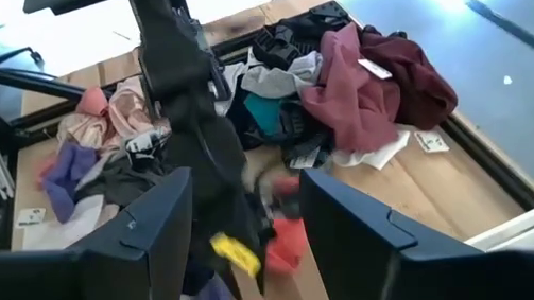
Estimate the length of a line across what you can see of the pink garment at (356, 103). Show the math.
True size ≈ 17.2 cm
Edges: (321, 54), (385, 145)
Apparent size = sqrt((385 - 321)^2 + (145 - 54)^2) = 111 px
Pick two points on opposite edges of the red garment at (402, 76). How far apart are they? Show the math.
True size ≈ 21.3 cm
Edges: (365, 27), (439, 123)
Apparent size = sqrt((439 - 365)^2 + (123 - 27)^2) = 121 px
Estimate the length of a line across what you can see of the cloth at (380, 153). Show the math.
True size ≈ 10.5 cm
Edges: (341, 166), (406, 145)
Apparent size = sqrt((406 - 341)^2 + (166 - 145)^2) = 68 px
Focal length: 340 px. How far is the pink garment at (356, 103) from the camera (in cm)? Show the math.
Distance from the camera = focal length * true size / apparent size = 340 * 17.2 / 111 = 52.7 cm
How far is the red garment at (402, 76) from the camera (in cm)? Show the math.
Distance from the camera = focal length * true size / apparent size = 340 * 21.3 / 121 = 59.9 cm
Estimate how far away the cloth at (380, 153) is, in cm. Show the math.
Distance from the camera = focal length * true size / apparent size = 340 * 10.5 / 68 = 52.5 cm
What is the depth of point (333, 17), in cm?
73.2
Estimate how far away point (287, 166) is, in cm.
55.6
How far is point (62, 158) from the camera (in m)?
0.589
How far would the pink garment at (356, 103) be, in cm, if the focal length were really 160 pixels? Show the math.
Distance from the camera = focal length * true size / apparent size = 160 * 17.2 / 111 = 24.8 cm
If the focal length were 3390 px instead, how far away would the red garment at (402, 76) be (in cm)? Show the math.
Distance from the camera = focal length * true size / apparent size = 3390 * 21.3 / 121 = 596.8 cm
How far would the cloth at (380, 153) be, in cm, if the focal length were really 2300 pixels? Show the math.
Distance from the camera = focal length * true size / apparent size = 2300 * 10.5 / 68 = 355.1 cm
